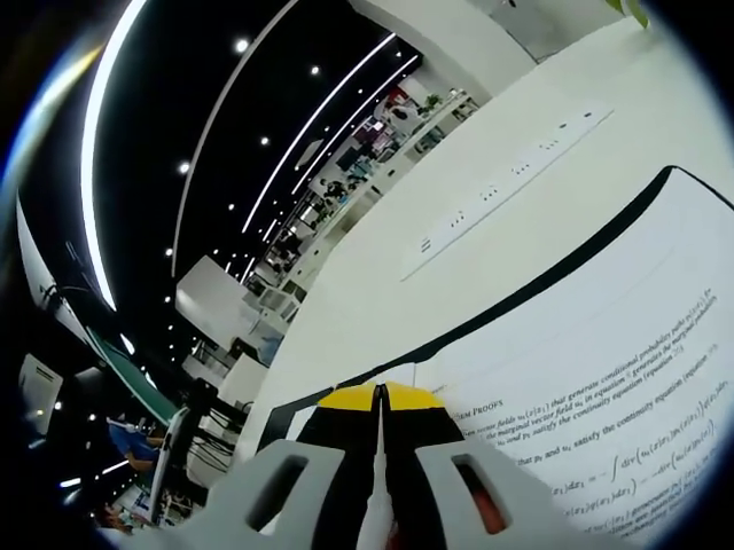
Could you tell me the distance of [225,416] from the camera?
42.3 cm

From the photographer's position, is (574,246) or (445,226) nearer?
(574,246)

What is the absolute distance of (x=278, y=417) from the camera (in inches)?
10.61

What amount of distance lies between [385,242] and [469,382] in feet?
1.05

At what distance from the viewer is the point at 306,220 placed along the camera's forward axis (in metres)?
5.19

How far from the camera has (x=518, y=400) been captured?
7.0 cm

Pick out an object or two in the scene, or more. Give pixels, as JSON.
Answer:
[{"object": "printed text", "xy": [619, 390]}]

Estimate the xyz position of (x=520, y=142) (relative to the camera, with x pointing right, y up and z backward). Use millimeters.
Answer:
(172, 165, -218)

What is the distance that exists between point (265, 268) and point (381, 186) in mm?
3876

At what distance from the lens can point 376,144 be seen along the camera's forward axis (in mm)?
4316

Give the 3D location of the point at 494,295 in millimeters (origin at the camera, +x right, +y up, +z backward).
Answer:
(68, -8, -127)

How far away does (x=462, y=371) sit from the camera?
0.336 feet

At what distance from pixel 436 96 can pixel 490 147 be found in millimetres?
5276

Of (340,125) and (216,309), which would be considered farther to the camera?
(340,125)

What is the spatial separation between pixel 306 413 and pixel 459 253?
0.698 feet

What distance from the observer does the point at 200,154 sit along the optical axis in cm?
198.5

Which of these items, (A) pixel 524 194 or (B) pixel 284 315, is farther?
(B) pixel 284 315

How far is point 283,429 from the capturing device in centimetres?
23.3
